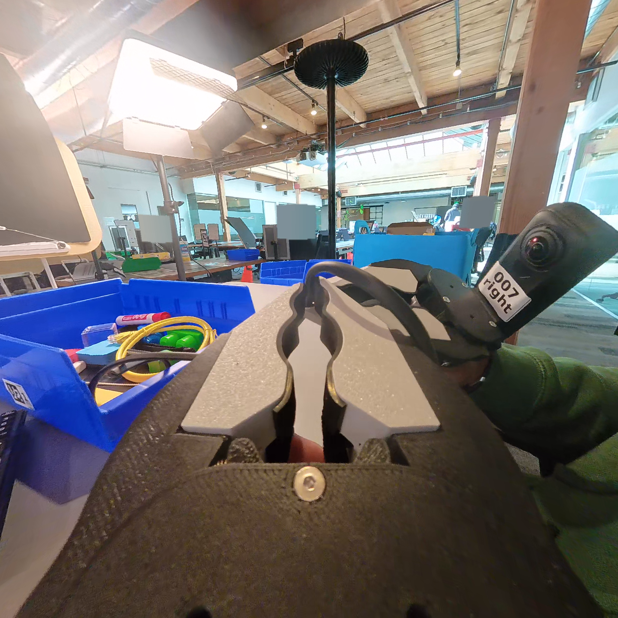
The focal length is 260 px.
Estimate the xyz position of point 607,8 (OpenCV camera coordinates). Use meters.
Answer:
(3.504, -3.519, 3.040)

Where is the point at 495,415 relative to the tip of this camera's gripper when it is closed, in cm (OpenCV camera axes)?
(18.4, 12.2, 10.4)

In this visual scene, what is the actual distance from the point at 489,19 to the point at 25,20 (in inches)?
208.48

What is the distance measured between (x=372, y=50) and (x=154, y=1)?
3005 mm

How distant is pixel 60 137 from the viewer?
389.6 centimetres

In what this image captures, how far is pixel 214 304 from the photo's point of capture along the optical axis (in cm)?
38.4

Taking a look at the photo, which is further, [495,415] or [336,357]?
[495,415]

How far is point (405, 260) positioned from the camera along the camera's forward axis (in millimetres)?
221

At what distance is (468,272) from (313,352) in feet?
2.505

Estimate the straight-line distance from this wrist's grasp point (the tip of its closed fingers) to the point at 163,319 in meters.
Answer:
0.349

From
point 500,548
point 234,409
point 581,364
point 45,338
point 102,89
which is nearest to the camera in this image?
point 500,548

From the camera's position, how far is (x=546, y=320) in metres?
2.758

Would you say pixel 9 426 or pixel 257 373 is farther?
pixel 9 426

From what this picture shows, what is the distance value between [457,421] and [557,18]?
1.973m

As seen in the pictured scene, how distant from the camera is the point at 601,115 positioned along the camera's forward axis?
3.539m

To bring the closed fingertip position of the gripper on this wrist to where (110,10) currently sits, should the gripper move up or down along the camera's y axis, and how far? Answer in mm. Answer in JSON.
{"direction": "up", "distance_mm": 2260}

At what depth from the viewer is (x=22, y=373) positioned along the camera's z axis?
0.221 m

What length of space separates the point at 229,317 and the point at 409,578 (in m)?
0.365

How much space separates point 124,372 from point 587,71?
21.598 feet

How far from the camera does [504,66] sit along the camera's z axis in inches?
146.59

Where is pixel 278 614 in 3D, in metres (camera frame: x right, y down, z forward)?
(-0.004, 0.043, 0.037)

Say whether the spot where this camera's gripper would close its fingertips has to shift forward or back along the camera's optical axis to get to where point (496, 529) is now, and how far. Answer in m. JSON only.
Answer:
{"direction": "back", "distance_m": 0.108}

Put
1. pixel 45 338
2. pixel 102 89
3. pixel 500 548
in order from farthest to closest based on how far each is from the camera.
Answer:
pixel 102 89 → pixel 45 338 → pixel 500 548

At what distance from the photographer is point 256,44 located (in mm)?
2018

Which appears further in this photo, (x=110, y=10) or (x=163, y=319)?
(x=110, y=10)

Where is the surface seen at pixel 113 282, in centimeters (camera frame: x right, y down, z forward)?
(-34.0, -4.6, 45.1)

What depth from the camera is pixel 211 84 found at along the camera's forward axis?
1.678 feet
